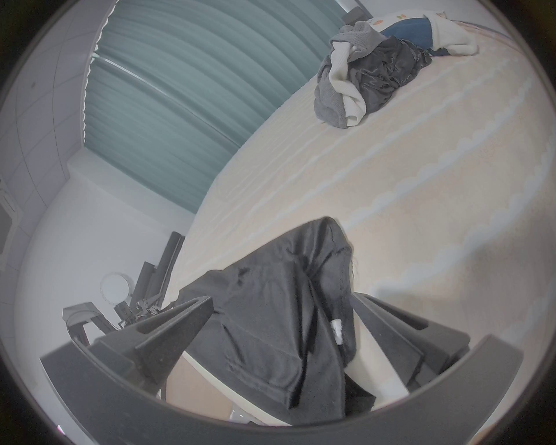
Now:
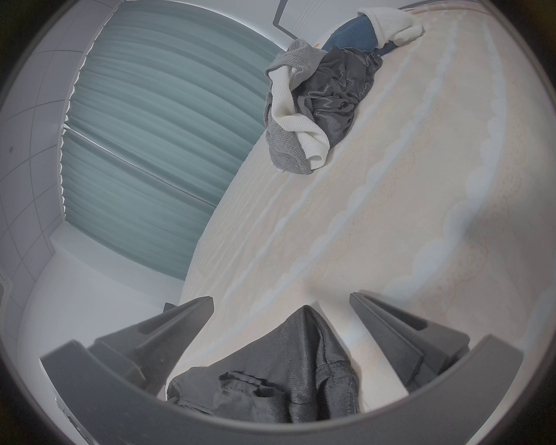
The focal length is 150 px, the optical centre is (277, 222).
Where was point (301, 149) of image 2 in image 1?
[343, 108]
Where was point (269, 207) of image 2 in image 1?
[305, 147]
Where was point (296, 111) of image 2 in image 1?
[347, 79]
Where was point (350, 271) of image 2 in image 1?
[357, 187]
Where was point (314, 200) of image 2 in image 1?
[344, 146]
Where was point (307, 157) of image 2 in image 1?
[346, 116]
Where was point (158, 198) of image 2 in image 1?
[184, 130]
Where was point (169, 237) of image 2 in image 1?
[188, 170]
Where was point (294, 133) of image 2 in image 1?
[341, 95]
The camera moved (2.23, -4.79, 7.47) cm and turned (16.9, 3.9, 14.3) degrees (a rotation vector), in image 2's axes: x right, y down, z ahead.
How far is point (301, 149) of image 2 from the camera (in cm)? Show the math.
In image 1: (343, 108)
Lens distortion: too large to triangulate
Estimated depth ≈ 19.0 cm
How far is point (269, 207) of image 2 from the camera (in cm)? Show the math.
In image 1: (305, 147)
Lens distortion: too large to triangulate
Estimated depth ≈ 27.3 cm
